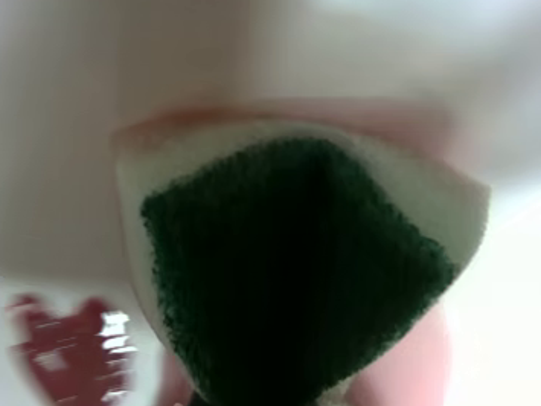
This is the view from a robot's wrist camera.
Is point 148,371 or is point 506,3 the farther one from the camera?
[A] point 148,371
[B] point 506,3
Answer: A
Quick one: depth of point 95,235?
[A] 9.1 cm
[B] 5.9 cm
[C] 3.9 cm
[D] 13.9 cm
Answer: A
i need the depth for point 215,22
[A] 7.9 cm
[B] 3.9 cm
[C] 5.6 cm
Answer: A
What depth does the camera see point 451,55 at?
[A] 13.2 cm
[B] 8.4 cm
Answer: B
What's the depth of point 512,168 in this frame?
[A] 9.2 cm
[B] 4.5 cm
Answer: A
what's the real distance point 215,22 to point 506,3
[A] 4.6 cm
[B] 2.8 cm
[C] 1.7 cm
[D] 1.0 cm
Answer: A
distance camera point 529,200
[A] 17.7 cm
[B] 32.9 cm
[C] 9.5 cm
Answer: C
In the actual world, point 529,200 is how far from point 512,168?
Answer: 0.8 cm
